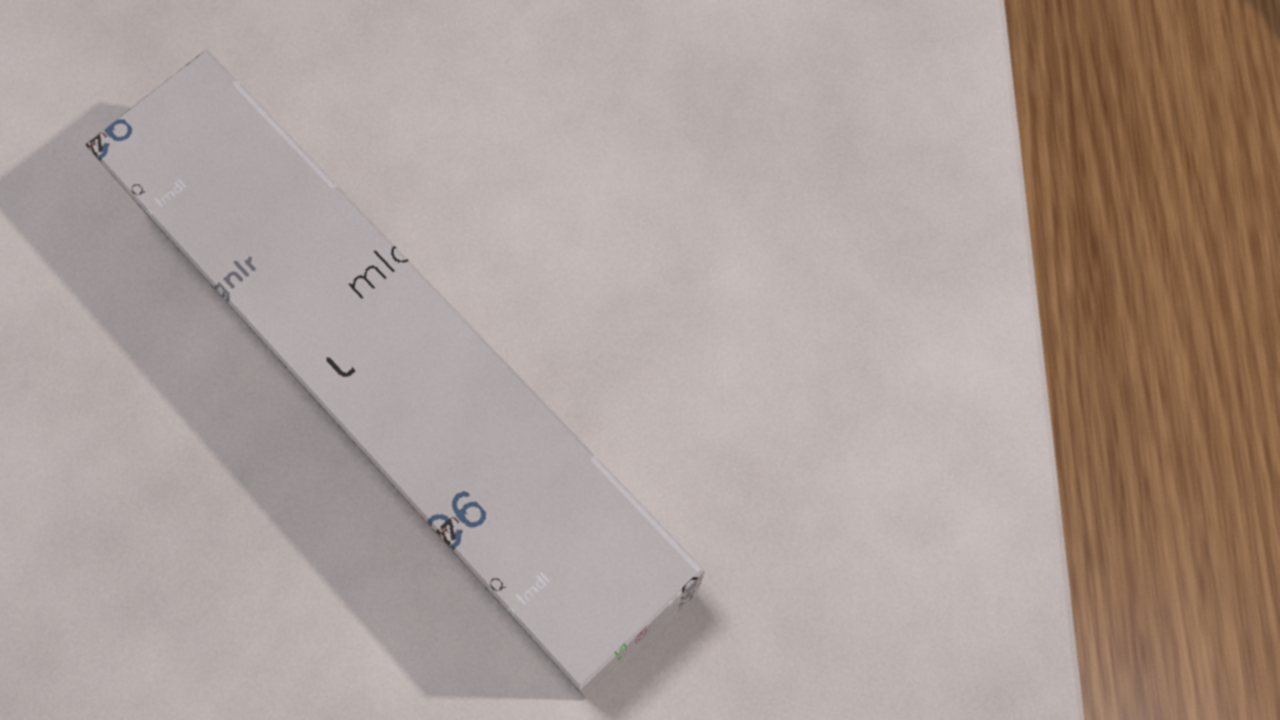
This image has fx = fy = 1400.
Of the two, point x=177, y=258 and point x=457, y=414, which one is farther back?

Point x=177, y=258.

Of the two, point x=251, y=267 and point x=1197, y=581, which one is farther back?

Point x=1197, y=581.

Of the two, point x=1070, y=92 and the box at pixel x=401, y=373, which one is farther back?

Point x=1070, y=92.

